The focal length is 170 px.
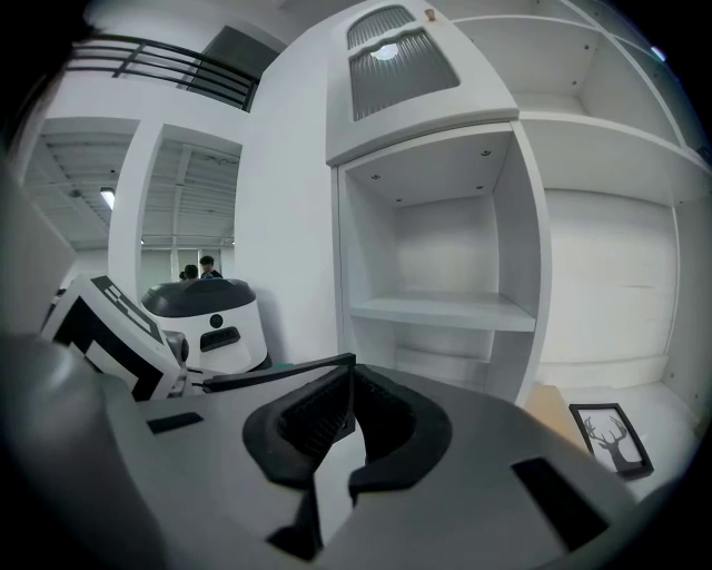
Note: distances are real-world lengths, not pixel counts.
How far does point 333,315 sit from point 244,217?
1067 mm

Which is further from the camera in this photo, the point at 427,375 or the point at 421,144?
the point at 427,375

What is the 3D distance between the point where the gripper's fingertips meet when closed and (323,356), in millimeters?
648

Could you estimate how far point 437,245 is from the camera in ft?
1.317

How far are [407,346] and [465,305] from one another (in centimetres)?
28.9

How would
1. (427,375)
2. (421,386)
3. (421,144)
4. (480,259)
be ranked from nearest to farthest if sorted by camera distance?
(421,386) → (421,144) → (480,259) → (427,375)

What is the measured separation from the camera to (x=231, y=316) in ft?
1.938

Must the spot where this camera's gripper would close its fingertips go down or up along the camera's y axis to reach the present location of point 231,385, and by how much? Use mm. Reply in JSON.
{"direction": "down", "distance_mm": 26}

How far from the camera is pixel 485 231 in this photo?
0.331 meters

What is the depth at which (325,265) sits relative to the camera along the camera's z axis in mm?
632

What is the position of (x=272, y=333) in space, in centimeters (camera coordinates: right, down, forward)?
(-50.6, 30.7, 93.4)

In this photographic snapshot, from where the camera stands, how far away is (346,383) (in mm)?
98

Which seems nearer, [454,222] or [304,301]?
[454,222]

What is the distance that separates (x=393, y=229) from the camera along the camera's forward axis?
43.2cm

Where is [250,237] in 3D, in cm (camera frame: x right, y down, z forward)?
(-70.9, -30.6, 101.2)

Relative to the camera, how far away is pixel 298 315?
756 millimetres

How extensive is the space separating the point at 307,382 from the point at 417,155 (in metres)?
0.301

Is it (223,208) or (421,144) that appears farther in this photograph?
(223,208)

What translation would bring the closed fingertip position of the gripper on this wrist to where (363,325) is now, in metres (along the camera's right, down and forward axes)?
(0.021, 0.027, 0.202)

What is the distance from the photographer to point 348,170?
0.254 m

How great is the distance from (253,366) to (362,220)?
76.4 cm

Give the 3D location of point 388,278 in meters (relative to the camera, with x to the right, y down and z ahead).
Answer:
(0.082, -0.010, 0.407)

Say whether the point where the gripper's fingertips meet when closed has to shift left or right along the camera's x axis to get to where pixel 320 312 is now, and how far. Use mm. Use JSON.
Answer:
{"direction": "left", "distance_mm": 133}

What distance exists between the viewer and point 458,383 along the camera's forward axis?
363mm

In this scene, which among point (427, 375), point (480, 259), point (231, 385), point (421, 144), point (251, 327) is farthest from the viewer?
point (251, 327)

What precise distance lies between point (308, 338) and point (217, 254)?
6.817 m

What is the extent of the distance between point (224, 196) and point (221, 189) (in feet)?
0.786
